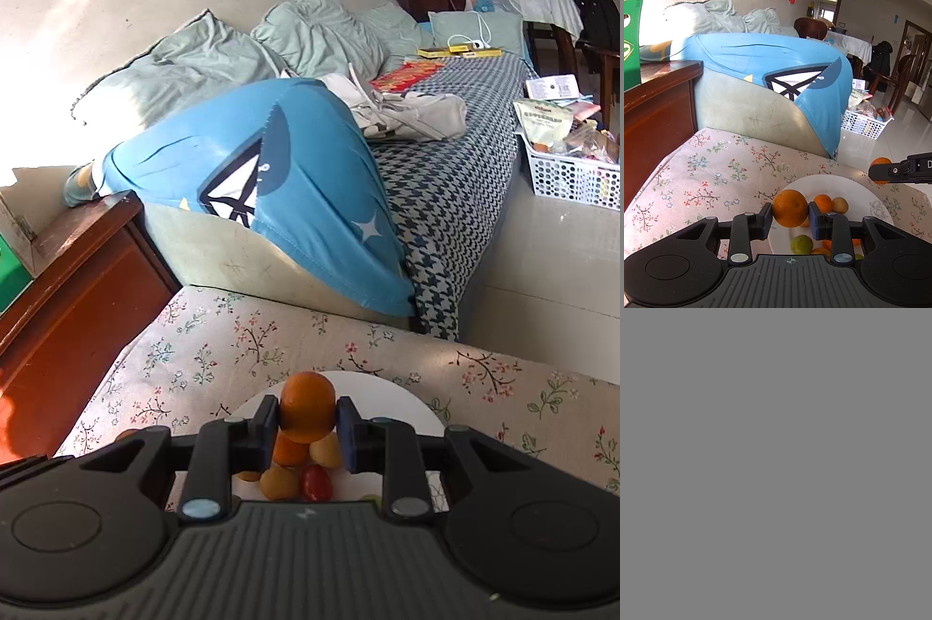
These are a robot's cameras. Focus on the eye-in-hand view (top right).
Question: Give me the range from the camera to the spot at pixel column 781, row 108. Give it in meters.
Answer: 0.328 meters.

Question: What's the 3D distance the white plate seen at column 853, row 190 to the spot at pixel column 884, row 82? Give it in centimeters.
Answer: 191.4 centimeters.

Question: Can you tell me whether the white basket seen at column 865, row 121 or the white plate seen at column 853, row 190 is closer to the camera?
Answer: The white plate.

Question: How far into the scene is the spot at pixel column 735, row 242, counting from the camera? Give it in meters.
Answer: 0.073 meters.

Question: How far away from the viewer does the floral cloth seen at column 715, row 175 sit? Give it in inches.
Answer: 11.7 inches.

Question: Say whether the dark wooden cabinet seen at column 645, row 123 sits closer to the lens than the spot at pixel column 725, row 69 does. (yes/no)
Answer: Yes.

